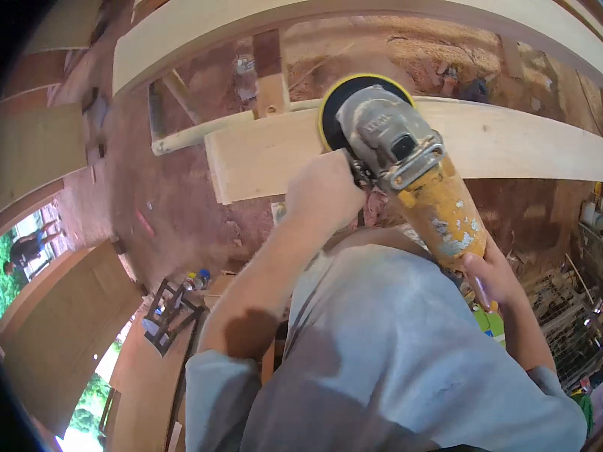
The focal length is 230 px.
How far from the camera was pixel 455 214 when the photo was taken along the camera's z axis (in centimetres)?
25.2

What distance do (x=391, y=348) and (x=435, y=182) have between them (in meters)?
0.196

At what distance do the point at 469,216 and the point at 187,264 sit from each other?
6.097 ft

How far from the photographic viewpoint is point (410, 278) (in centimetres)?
27.6

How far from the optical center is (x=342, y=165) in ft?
0.884

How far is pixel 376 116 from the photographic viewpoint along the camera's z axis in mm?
255

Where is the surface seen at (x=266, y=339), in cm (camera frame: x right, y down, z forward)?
(-4.7, 14.2, 26.6)

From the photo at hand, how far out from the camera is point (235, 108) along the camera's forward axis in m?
1.084

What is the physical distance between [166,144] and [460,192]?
0.654 m

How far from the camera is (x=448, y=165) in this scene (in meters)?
0.239

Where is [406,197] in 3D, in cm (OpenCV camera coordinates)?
(12.9, -3.6, 26.3)

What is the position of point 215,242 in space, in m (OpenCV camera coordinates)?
(-0.603, 0.111, 1.533)

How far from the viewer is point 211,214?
1458 mm

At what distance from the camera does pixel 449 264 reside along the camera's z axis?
11.41 inches

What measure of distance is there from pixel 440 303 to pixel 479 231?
0.407 feet

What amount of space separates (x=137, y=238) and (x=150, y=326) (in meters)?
0.756

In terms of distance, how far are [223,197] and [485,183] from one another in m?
1.482

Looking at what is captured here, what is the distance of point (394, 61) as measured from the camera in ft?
2.904
